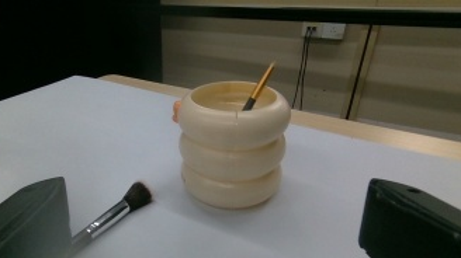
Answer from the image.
Prompt: From what you can see, is the cream holder at <234, 142> too wide to fit between fingers opened to 1.9 inches? Reply YES or NO.
Response: YES

Prompt: Which horizontal direction does the cream holder at <234, 142> take toward the makeup brush at <138, 197> in this image, right or left?
Response: left

Prompt: Does the makeup brush at <138, 197> need to move down or up in the image so that it reaches the cream holder at <234, 142>?
Response: up

